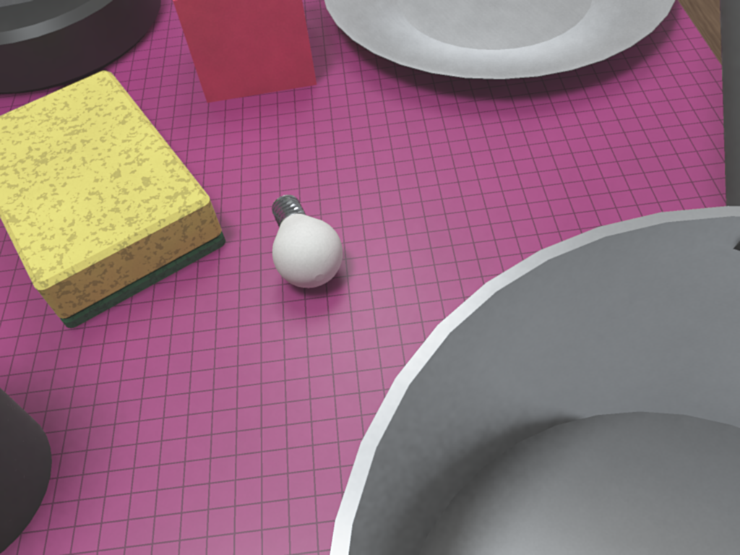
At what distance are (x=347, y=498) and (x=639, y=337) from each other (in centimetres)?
10.5

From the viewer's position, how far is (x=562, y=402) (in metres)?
0.212

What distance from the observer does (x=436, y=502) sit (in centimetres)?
19.7

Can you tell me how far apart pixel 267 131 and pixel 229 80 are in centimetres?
3.4

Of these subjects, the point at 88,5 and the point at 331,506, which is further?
the point at 88,5

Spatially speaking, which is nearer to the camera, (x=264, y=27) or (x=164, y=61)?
(x=264, y=27)

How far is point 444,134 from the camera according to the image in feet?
1.037

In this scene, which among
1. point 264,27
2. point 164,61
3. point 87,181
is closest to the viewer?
point 87,181

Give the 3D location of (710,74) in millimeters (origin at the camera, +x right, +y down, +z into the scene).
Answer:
(160, -95, 326)

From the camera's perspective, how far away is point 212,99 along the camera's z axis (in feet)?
1.124

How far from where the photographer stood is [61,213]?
26.6 centimetres

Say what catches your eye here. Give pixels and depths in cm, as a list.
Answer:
- bulb (303, 245): 25.0 cm

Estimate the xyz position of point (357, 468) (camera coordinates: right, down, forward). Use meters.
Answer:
(-0.002, 0.034, 0.125)

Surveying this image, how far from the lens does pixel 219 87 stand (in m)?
0.338

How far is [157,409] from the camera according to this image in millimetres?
243

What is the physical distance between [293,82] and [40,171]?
0.126 metres

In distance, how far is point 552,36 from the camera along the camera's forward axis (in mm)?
347

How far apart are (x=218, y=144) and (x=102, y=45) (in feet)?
0.308
